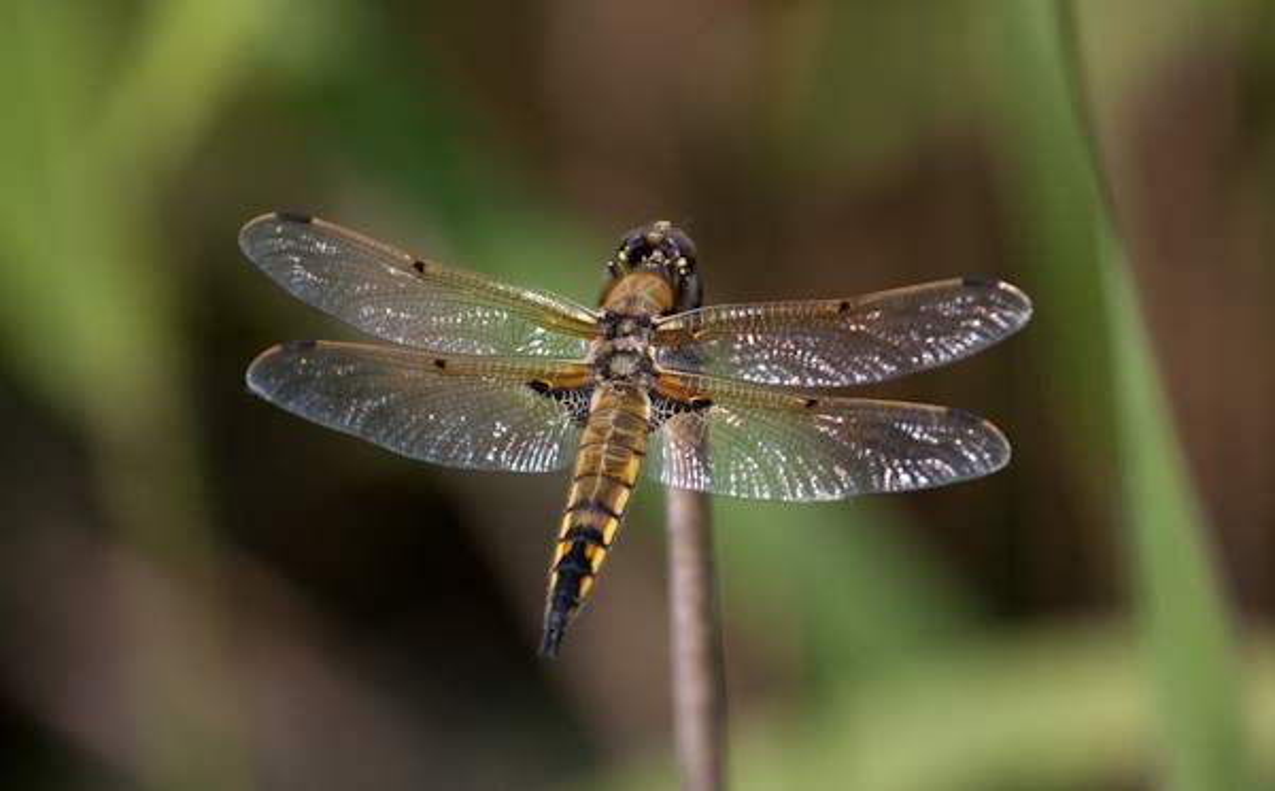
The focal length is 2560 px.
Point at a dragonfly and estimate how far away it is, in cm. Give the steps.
Location: (630, 379)
Opposite edges: (266, 354), (1006, 443)
Apparent span = sqrt((1006 - 266)^2 + (443 - 354)^2) = 745 px
Actual span: about 7.0 cm
Depth = focal length * actual span / apparent span = 2560 * 7.0 / 745 = 24.1 cm
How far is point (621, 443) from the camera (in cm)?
23.5
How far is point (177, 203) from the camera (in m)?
0.314
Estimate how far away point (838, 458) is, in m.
0.234
